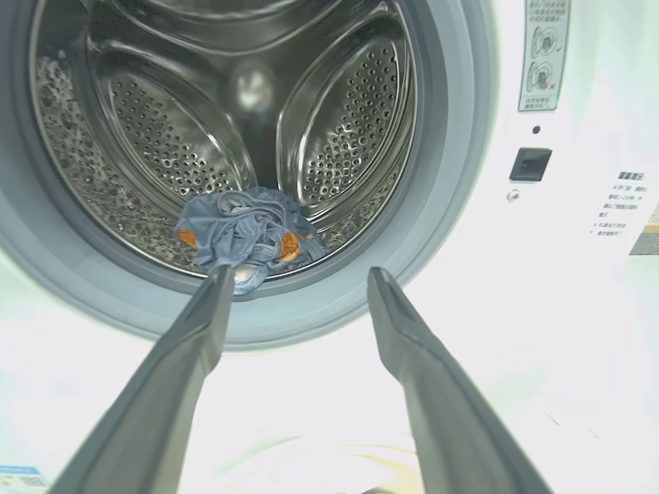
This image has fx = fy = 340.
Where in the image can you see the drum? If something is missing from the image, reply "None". [148, 136]
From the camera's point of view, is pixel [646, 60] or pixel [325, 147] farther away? pixel [325, 147]
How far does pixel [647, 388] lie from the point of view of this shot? 664 mm
